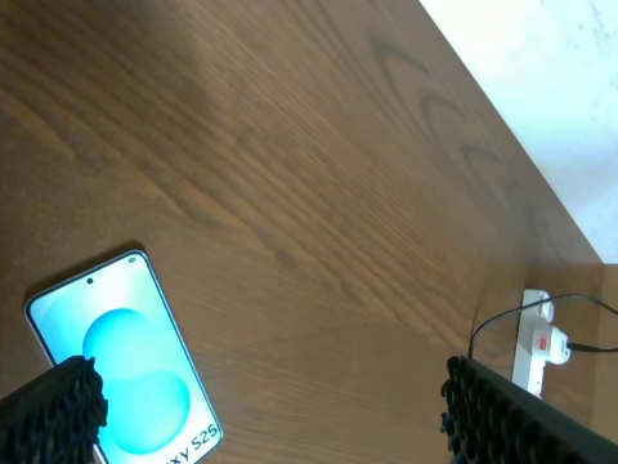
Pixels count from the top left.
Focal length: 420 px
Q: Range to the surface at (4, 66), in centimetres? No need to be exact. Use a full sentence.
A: Seen from the camera, the surface at (4, 66) lies at a depth of 20 centimetres.
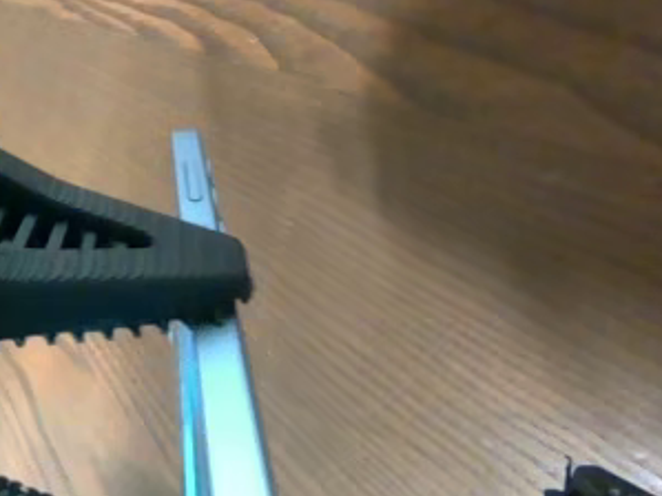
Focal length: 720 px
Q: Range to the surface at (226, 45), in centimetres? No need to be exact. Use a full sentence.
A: Seen from the camera, the surface at (226, 45) lies at a depth of 32 centimetres.
